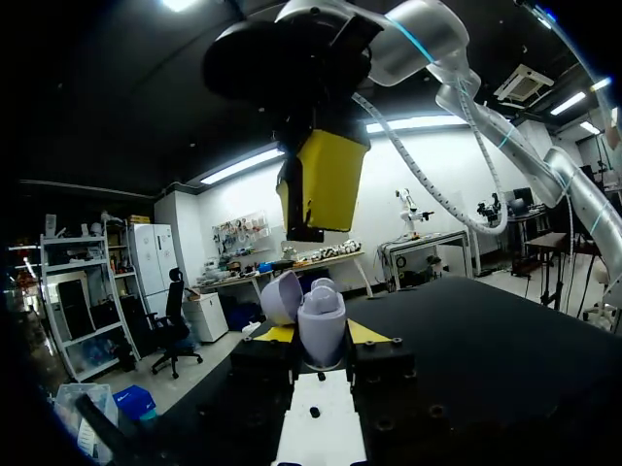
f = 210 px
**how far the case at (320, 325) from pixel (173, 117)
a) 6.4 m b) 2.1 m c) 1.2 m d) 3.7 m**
d)

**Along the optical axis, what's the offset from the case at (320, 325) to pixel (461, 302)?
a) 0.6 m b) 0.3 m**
b)

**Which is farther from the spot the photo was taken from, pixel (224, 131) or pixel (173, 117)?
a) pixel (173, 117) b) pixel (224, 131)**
b)

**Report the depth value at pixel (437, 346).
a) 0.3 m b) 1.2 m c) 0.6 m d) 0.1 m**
a)

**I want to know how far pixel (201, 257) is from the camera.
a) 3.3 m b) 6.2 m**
a)

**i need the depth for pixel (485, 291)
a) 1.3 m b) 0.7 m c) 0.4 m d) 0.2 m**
c)

